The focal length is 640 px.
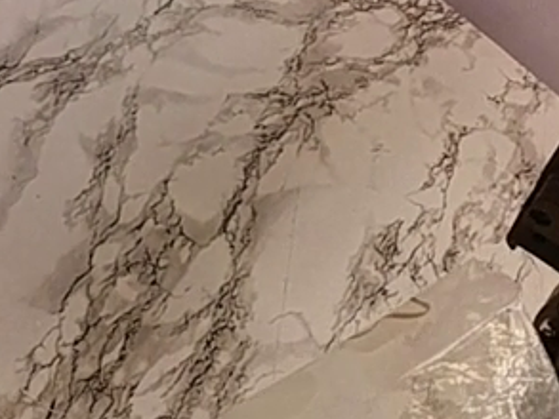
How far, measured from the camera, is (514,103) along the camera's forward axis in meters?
0.623

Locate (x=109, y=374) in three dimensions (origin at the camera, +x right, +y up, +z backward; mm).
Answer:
(-99, -97, -361)

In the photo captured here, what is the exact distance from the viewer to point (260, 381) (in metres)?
0.389

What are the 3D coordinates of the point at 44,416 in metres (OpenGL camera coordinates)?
(-0.131, -0.118, -0.335)

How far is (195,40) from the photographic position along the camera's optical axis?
51.4cm

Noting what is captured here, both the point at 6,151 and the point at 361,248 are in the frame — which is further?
the point at 361,248

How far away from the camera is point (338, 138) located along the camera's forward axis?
51.5cm

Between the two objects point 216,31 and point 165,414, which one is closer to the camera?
point 165,414

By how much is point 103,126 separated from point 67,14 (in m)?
0.115

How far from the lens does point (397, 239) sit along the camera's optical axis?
48.3 cm

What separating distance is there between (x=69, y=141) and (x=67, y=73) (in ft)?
0.207

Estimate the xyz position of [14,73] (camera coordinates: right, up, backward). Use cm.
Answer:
(-19.5, 9.8, -43.7)

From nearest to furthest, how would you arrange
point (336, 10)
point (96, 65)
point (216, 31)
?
point (96, 65) → point (216, 31) → point (336, 10)

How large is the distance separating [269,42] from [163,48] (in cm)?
9.8

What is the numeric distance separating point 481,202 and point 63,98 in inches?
13.77

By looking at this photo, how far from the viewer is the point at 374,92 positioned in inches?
21.90

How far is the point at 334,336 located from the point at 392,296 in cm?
5.8

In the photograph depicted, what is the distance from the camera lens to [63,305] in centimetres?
37.2

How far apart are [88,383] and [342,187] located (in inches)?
9.42

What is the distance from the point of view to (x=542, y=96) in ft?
2.135

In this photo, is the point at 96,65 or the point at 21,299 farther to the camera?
the point at 96,65

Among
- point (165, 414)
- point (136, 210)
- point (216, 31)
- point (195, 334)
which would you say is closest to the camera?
point (165, 414)

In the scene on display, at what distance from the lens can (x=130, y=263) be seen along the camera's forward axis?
401 millimetres
